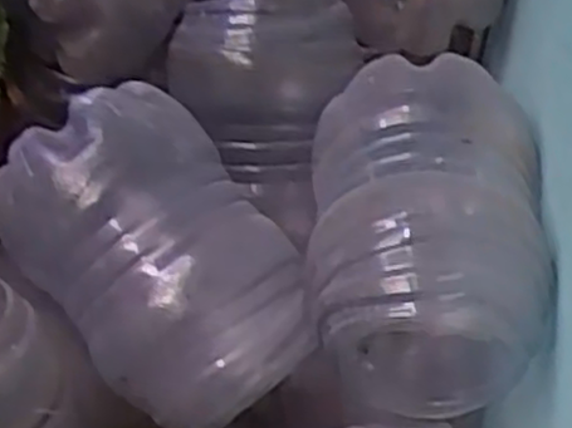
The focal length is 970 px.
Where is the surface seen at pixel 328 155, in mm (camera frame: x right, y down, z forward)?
(47, -65, 1061)

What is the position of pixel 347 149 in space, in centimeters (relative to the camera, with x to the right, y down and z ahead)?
(6.4, -6.7, 101.1)

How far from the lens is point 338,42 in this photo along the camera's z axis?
3.821 feet

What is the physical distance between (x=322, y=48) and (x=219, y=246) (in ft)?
0.93

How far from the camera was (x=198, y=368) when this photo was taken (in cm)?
100.4

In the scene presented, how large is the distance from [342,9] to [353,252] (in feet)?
1.41

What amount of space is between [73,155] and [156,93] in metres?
0.13

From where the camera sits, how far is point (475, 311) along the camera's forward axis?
846mm

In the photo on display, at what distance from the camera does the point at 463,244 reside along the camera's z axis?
0.87m

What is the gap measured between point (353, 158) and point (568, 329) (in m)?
0.28

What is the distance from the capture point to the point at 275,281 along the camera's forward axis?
3.307ft

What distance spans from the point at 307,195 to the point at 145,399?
342 millimetres

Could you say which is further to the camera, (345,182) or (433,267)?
(345,182)

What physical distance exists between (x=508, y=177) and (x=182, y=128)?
0.36 meters

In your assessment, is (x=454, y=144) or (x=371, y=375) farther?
(x=371, y=375)

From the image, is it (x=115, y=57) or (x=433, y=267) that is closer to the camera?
(x=433, y=267)

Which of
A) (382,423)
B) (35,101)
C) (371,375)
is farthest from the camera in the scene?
(35,101)

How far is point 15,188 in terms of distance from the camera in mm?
1059

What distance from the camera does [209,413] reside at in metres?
1.03

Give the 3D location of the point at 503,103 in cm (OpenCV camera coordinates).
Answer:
(24.0, -12.2, 106.0)

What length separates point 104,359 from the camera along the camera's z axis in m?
1.01

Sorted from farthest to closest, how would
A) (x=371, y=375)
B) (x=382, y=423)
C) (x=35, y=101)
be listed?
(x=35, y=101), (x=371, y=375), (x=382, y=423)

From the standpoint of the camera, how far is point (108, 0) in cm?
128.4
